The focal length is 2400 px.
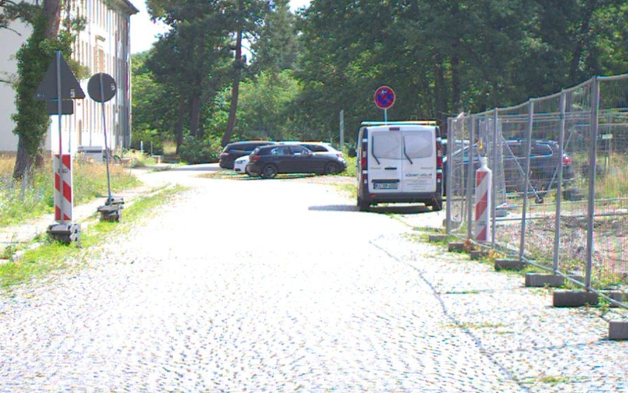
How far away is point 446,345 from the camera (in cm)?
1712

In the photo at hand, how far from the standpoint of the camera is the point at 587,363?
625 inches

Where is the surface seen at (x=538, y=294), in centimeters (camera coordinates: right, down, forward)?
(216, 93, 2326)

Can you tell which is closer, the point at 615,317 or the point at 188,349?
the point at 188,349

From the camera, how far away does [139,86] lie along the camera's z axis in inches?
1902

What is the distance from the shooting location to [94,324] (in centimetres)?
1942

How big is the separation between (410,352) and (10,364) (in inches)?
109

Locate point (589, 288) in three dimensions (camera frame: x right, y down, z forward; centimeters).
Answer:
(272, 90, 2393)

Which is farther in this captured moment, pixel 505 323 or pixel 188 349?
pixel 505 323

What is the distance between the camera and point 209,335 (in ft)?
59.2

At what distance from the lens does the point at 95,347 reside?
17.2 m

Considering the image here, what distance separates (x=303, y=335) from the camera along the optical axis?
1772cm

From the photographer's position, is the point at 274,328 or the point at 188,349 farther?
the point at 274,328

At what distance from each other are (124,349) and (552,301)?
5.82 m

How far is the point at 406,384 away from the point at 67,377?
2.20m

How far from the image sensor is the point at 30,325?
19545mm

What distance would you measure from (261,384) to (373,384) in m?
0.68

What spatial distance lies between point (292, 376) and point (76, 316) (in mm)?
5811

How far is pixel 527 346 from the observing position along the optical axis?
16.9m

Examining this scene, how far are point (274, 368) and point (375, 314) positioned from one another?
180 inches

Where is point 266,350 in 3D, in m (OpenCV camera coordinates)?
(-0.33, 1.06, 16.71)
